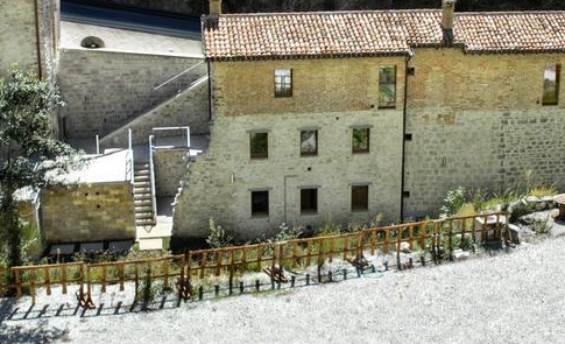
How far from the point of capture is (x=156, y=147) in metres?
30.0

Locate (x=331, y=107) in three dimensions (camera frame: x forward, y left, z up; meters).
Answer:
(27.48, -1.52, 1.98)

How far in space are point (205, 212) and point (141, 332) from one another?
9547 mm

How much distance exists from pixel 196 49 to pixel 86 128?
571 centimetres

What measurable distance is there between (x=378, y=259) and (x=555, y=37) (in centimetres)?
1088

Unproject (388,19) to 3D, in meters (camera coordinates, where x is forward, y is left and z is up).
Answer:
(28.08, -3.38, 4.86)

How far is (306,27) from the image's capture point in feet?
90.7

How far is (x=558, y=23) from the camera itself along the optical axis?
93.1ft

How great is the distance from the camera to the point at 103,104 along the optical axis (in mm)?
33030

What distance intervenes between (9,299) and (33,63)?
38.4 ft

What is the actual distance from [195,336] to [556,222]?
10179 mm

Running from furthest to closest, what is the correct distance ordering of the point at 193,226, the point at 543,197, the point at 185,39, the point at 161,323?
1. the point at 185,39
2. the point at 193,226
3. the point at 543,197
4. the point at 161,323

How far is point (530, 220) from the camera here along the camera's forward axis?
22744 millimetres

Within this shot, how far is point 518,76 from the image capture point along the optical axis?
91.4ft

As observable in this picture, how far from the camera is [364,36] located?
27313 mm

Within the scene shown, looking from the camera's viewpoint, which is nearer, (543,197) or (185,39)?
(543,197)

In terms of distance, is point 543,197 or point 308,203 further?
point 308,203

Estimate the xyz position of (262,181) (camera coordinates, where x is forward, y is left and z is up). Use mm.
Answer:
(27981, 602, -278)

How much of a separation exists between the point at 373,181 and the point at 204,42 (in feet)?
22.8

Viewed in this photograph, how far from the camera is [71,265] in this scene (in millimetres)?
20954

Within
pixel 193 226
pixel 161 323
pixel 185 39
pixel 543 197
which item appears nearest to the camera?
pixel 161 323

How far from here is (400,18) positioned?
28164mm

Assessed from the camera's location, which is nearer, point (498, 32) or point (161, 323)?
point (161, 323)
